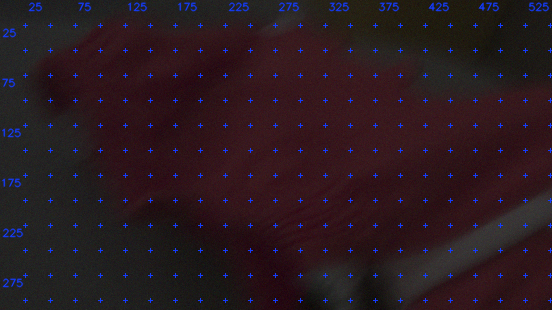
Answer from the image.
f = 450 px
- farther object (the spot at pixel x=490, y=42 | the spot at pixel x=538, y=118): spot at pixel x=490, y=42
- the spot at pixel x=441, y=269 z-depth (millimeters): 123
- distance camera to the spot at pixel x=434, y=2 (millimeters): 744
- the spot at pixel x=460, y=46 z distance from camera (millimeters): 836
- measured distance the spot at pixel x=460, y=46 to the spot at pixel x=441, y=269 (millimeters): 805
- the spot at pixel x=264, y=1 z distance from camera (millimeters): 671
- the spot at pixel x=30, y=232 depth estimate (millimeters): 167
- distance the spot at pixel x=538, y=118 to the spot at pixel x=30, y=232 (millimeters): 185
